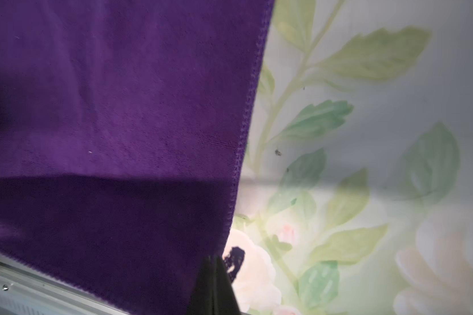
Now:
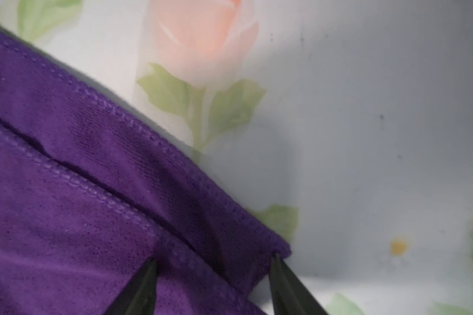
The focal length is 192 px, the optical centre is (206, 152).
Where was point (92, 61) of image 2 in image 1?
out of view
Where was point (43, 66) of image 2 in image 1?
out of view
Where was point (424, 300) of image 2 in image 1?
out of view
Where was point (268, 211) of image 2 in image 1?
[400, 28]
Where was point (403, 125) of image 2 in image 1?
out of view
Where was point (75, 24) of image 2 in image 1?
out of view
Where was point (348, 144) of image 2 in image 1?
out of view
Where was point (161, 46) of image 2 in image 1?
out of view
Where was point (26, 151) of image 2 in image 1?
out of view
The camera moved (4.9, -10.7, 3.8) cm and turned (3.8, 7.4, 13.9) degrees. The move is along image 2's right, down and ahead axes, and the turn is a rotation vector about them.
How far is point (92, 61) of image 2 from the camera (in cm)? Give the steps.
In image 1: out of view, so can't triangulate
Depth by eye ~ 8.3 cm
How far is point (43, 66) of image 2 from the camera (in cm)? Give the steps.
In image 1: out of view, so can't triangulate
Depth by eye ~ 8.4 cm
